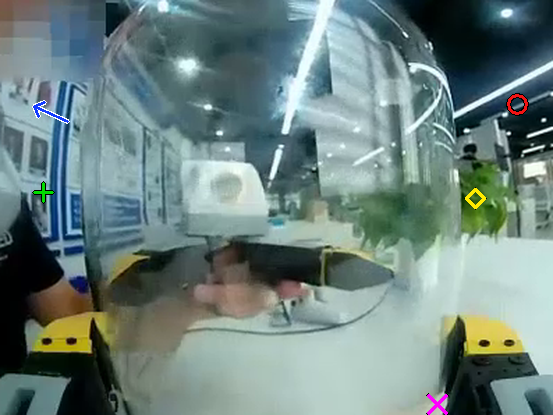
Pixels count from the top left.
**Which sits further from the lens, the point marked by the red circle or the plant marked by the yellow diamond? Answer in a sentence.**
In this photo, of the plant marked by the yellow diamond and the point marked by the red circle, the more distant one is the point marked by the red circle.

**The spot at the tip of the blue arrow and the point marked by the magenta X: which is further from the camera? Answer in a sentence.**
For the spot at the tip of the blue arrow versus the point marked by the magenta X, the deeper object is the spot at the tip of the blue arrow.

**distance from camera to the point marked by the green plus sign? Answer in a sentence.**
The camera is separated from the point marked by the green plus sign by 1.41 m.

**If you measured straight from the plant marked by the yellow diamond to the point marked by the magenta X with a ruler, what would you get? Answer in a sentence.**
Between the plant marked by the yellow diamond and the point marked by the magenta X, the distance is 0.40 m.

